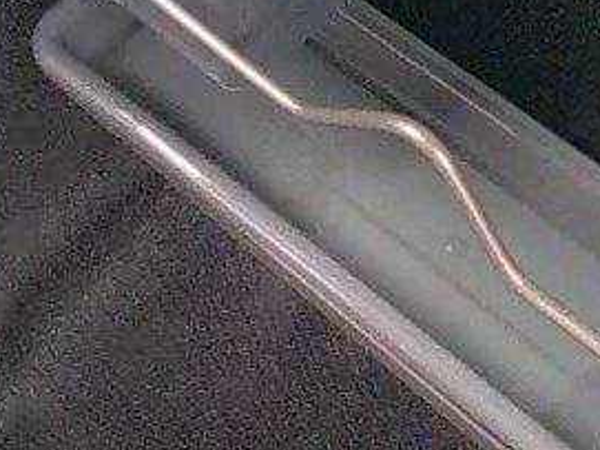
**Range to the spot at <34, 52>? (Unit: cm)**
23.0 cm

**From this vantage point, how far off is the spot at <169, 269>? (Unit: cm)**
22.0 cm

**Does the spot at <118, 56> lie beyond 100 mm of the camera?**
yes

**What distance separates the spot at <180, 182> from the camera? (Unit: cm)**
22.2 cm

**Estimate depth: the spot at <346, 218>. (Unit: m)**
0.211 m

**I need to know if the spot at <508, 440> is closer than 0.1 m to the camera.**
no

